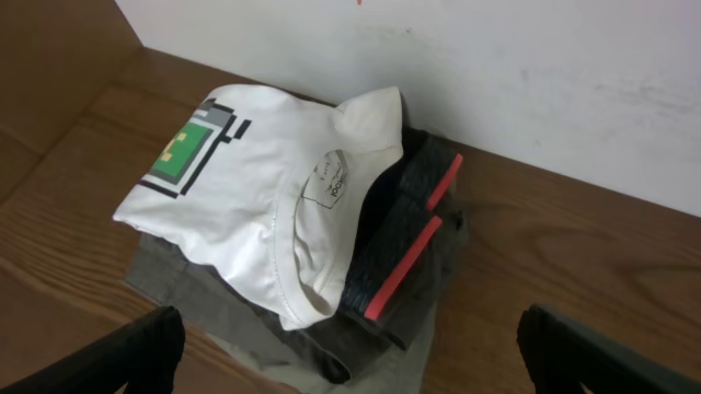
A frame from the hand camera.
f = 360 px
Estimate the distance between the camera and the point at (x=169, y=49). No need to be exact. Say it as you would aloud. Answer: five hundred thirty millimetres
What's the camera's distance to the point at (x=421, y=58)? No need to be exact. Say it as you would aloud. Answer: three hundred eighty-four millimetres
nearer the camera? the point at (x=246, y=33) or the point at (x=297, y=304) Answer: the point at (x=297, y=304)
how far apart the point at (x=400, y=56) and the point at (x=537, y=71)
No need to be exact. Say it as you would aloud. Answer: one hundred forty millimetres
